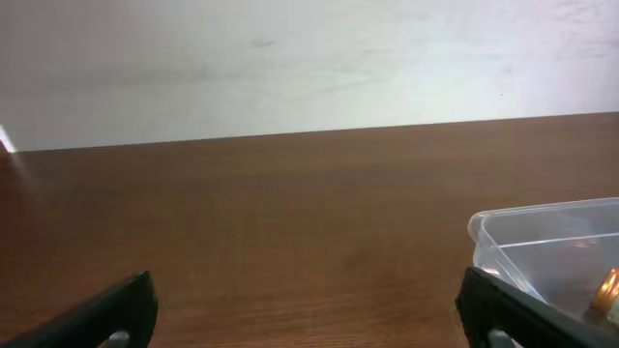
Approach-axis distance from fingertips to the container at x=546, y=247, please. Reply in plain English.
About 13.6 cm along the axis.
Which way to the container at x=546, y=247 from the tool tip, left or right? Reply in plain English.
Going by the photo, right.
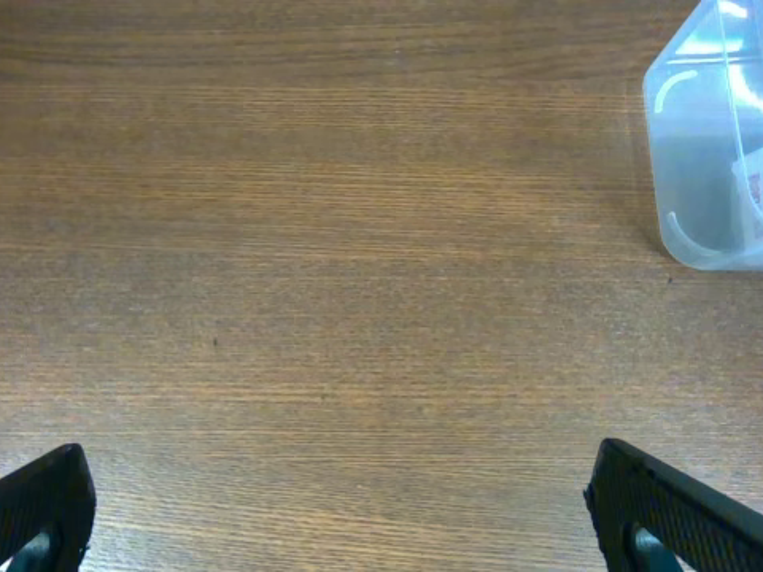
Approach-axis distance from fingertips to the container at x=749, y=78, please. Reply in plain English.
About 12.1 cm along the axis.
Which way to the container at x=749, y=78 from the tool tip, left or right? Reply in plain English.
Going by the photo, right.
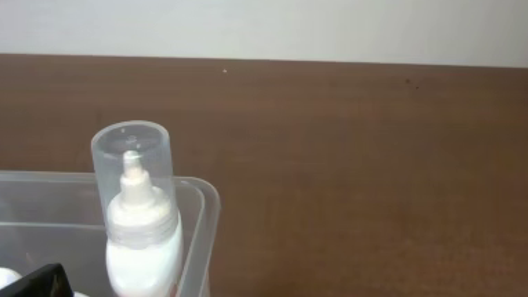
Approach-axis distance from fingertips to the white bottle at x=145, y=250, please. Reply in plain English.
About 7.4 cm along the axis.
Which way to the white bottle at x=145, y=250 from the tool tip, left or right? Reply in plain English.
Going by the photo, left.
